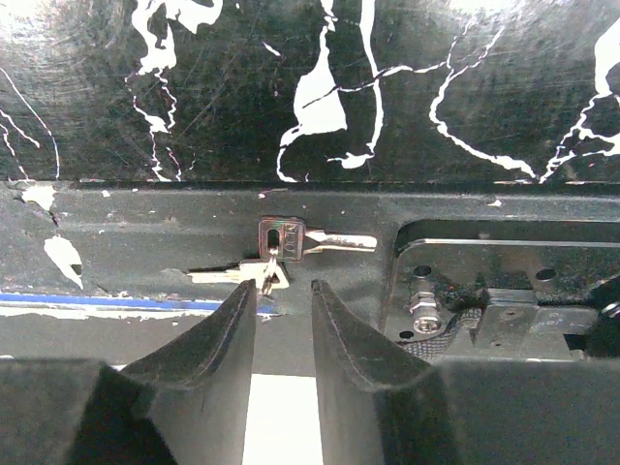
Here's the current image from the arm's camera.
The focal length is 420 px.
Let me know the depth of the spot at (283, 40). In mm, please. Roughly is fine.
99 mm

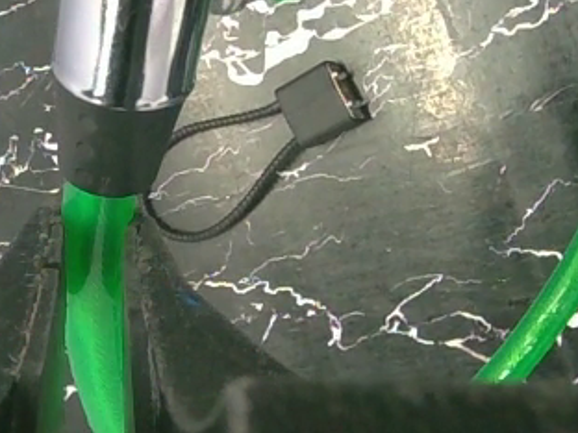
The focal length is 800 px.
Let me know the depth of the spot at (276, 296). In mm, please. Roughly is fine.
443 mm

